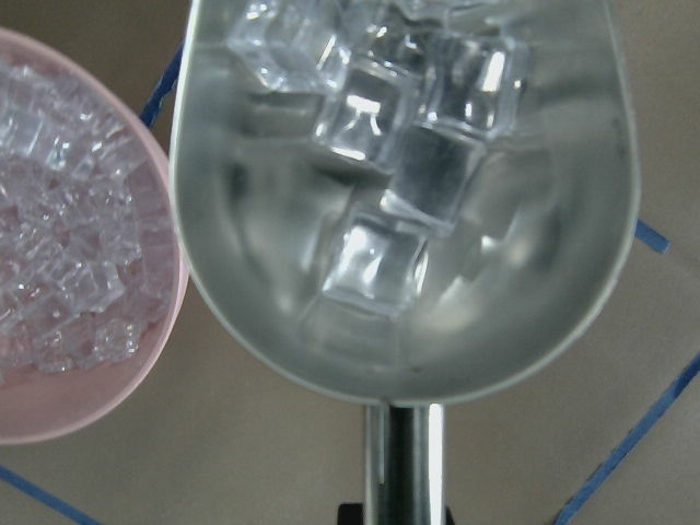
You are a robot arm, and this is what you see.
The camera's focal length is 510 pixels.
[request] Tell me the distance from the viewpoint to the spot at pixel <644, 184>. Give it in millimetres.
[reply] 323 millimetres.
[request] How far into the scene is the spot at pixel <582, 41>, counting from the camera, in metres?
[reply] 0.131 metres.
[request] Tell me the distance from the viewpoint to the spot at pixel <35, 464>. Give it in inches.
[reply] 14.5 inches.
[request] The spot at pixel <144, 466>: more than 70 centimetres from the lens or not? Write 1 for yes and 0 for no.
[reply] 0
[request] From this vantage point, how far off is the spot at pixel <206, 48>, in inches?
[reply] 5.0 inches.
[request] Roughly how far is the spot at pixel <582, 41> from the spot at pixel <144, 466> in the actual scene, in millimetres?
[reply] 378 millimetres.
